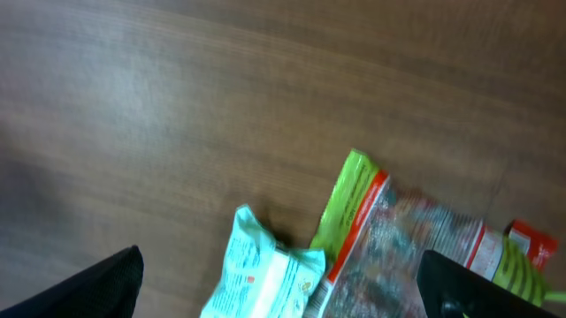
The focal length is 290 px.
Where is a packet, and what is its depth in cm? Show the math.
Pixel: (271, 275)
Edge pixels: (223, 261), (312, 292)
Size in pixels = sqrt((312 - 223)**2 + (292 - 261)**2) = 94 px
Physical size ~ 6.8 cm
Depth = focal length * physical size / size in pixels = 290 * 6.8 / 94 = 21.0 cm
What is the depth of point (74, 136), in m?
0.24
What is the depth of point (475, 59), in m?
0.22
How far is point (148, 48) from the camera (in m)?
0.24
